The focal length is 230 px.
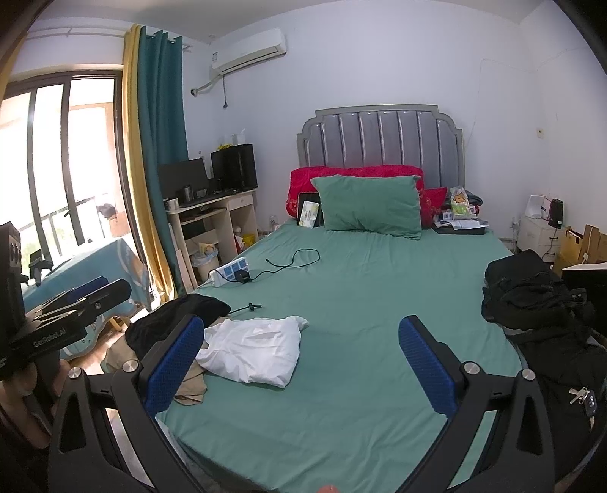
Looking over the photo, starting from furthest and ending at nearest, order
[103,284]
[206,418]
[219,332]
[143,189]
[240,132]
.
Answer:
[240,132]
[143,189]
[219,332]
[206,418]
[103,284]

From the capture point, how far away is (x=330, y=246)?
125.3 cm

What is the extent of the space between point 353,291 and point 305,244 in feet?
1.798

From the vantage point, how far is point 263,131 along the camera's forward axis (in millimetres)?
2043

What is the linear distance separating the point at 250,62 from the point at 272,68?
0.256 m

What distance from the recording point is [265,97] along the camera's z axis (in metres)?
1.900

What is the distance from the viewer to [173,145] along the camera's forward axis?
1746mm

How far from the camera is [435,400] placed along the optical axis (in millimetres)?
70

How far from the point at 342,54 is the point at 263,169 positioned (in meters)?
1.390

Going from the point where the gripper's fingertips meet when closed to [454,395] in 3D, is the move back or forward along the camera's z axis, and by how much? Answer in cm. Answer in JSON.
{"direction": "back", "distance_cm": 7.0}

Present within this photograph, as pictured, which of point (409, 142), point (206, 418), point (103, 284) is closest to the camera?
point (103, 284)

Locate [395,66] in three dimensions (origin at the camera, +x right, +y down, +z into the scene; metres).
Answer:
(0.804, -1.576, 1.408)

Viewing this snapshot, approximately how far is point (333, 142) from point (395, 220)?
997 mm

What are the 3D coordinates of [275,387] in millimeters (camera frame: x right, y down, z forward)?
(-59, 311, 473)

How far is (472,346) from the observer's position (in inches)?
18.10

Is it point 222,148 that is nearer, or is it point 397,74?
point 397,74

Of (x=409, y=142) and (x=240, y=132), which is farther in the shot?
(x=240, y=132)

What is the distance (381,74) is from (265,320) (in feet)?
6.745

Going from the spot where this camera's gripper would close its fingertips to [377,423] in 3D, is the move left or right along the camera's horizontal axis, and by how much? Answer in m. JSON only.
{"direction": "right", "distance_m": 0.147}

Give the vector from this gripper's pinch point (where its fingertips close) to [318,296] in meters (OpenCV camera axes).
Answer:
(0.059, 0.121, 0.686)

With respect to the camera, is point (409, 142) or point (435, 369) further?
point (409, 142)

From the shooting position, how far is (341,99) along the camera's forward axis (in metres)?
1.699

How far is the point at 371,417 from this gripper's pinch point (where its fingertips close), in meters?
0.399

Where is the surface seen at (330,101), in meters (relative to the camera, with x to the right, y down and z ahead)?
(0.251, -1.312, 1.740)

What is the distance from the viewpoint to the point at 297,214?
171.1 cm

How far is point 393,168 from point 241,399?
62.33 inches

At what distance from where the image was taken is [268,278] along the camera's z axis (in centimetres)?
98.0
